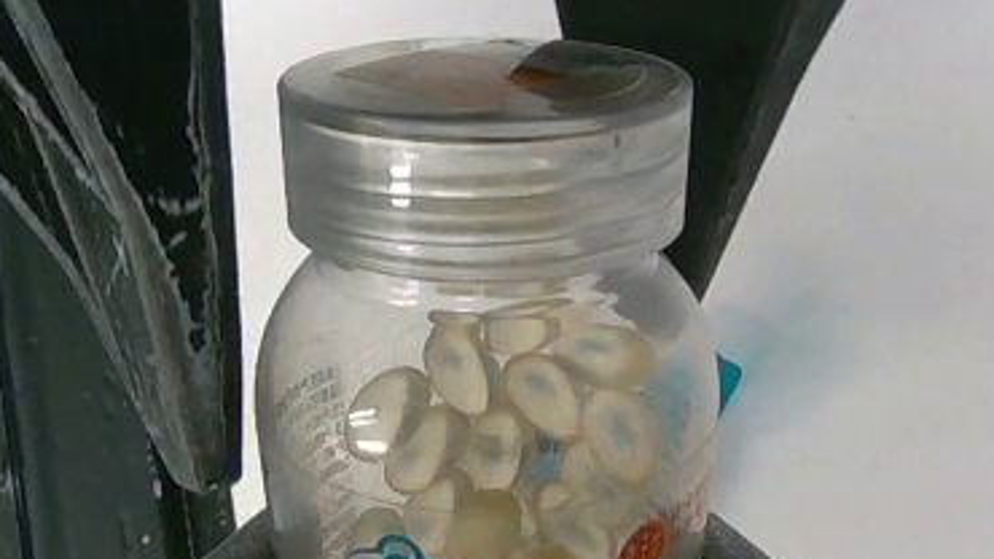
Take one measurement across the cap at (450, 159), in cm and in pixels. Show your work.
Real size ≈ 3.8 cm
Edges: (286, 159), (686, 159)
Size in pixels = 686 - 286 = 400 px
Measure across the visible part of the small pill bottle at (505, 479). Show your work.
Real size ≈ 4.7 cm
Edges: (267, 479), (707, 479)
Size in pixels = 707 - 267 = 440 px
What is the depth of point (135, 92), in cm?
8.4
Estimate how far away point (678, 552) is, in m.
0.114
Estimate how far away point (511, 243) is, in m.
0.093
